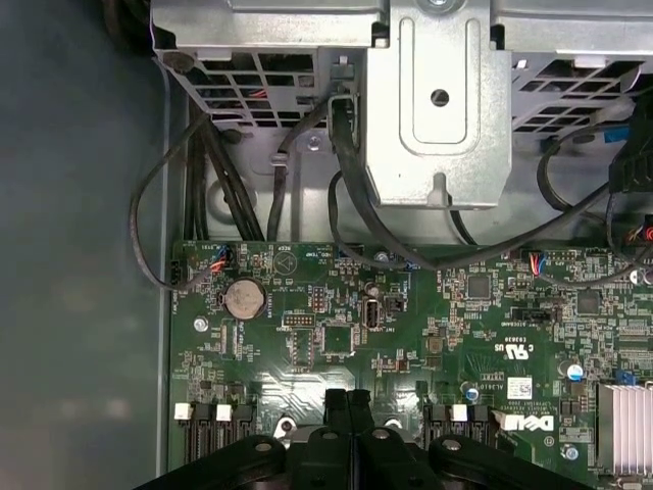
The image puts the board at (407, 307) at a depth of two hundred thirteen millimetres.
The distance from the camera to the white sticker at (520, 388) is two hundred eleven millimetres.
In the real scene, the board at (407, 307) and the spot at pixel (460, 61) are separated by one hundred twenty-two millimetres, point to point.
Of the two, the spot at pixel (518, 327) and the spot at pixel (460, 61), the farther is the spot at pixel (518, 327).
